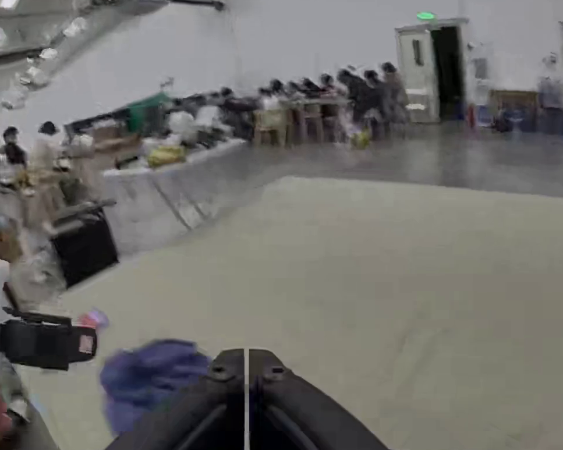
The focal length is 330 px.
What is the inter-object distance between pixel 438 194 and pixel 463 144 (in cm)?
394.3

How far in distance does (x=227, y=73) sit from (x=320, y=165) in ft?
19.926

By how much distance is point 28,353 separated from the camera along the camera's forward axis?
0.781 ft

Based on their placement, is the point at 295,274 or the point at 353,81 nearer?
the point at 295,274

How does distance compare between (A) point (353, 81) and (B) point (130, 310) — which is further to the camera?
(A) point (353, 81)

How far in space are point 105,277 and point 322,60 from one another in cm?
744.4

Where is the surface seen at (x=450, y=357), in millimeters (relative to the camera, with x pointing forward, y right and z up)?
(510, 300, -232)

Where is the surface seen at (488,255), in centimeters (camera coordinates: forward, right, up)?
(77.9, 55.2, -8.7)

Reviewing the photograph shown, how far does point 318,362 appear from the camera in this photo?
1.817 feet

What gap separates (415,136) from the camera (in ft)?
17.167

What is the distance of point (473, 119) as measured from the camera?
18.446 ft

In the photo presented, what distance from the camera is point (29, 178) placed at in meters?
3.079

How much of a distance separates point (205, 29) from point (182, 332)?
9.875 m

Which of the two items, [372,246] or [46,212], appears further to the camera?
[46,212]

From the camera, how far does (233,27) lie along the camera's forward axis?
7.851 m

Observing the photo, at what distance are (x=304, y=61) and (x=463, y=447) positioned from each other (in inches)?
318.01

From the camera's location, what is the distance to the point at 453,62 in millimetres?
5706

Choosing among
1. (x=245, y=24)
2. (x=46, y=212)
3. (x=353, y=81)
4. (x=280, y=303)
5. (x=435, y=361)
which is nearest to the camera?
(x=435, y=361)

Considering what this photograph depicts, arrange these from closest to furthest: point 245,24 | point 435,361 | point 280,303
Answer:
1. point 435,361
2. point 280,303
3. point 245,24

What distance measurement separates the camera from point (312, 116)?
551.6cm

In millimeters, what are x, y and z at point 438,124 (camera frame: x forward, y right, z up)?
(6243, 3303, 2022)

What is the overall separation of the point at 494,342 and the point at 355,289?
1.092 feet

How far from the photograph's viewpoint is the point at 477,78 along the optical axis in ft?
17.356
